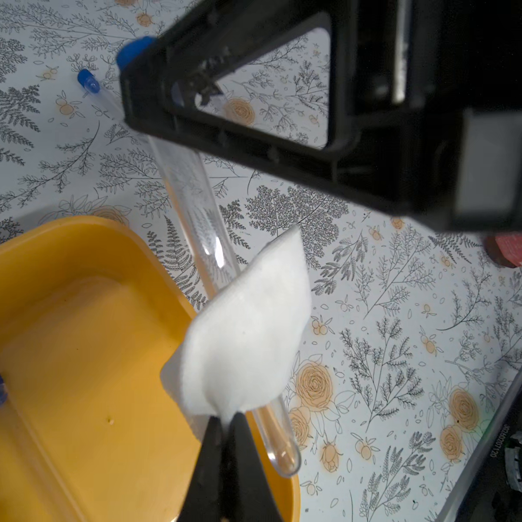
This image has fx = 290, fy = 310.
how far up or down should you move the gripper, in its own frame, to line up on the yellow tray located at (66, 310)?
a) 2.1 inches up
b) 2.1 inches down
b
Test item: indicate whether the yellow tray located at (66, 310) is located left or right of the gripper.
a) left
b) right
a
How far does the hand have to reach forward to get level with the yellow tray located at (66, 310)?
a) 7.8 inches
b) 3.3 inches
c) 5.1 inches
c
